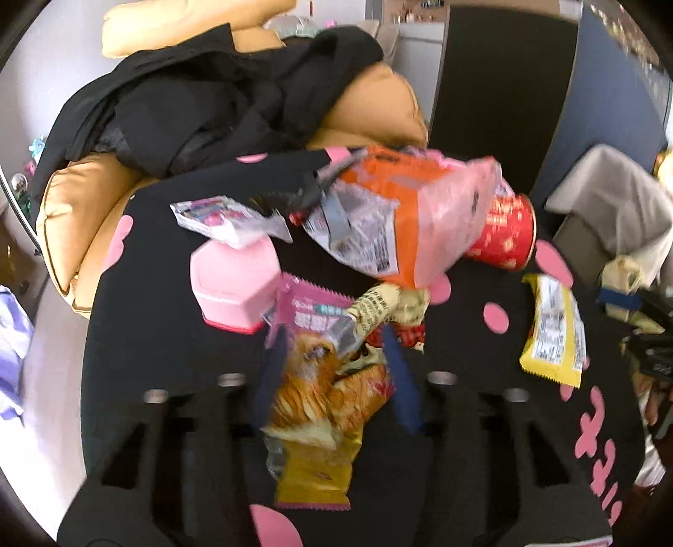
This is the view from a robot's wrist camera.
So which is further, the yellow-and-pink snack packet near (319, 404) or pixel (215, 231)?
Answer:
Pixel (215, 231)
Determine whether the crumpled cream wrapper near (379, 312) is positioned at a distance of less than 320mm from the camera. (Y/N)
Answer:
Y
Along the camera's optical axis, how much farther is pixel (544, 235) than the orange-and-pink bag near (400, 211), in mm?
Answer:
120mm
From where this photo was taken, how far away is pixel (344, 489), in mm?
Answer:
94mm
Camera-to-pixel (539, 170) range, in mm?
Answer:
348mm
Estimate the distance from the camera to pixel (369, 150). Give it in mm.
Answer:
214mm
